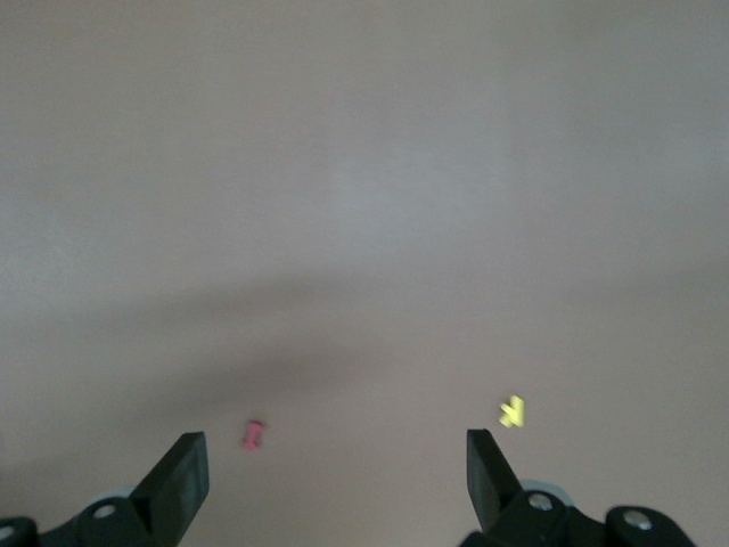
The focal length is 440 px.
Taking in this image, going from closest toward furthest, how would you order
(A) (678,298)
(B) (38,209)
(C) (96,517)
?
(C) (96,517) → (B) (38,209) → (A) (678,298)

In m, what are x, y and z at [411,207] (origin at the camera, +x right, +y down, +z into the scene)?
(0.049, -0.074, 0.482)

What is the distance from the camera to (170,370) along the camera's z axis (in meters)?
0.483

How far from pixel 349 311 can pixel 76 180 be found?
12.55 inches

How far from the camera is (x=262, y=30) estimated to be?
456mm

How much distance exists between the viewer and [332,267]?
0.484m

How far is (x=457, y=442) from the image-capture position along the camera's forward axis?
0.511 m

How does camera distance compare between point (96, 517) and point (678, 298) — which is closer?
point (96, 517)

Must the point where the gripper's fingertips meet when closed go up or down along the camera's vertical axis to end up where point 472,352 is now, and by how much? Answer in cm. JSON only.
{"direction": "down", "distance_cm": 2.8}

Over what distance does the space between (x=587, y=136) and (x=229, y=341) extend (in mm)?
456

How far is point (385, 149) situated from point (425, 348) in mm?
223

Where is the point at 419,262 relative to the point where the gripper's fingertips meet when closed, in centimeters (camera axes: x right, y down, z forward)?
(6.9, -7.4, 32.5)

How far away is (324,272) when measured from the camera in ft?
1.589

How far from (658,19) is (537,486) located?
21.34 inches

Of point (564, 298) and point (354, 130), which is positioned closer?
point (354, 130)

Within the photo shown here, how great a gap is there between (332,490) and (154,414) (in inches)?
8.60

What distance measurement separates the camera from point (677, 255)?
1.651 ft

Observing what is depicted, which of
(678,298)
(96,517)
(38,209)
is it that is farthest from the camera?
(678,298)

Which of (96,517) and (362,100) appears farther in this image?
(362,100)

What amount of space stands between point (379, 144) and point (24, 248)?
1.289 ft

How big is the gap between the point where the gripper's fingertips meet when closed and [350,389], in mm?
342

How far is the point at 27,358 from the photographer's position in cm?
47.2

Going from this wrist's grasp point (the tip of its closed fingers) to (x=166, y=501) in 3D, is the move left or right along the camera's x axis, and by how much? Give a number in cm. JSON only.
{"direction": "left", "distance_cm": 4.4}

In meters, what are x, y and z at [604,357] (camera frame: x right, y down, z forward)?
(0.276, 0.095, 0.510)

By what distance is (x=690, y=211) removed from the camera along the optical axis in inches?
19.65

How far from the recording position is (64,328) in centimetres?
47.2

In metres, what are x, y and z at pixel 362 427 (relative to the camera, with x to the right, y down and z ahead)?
(-0.005, 0.174, 0.503)
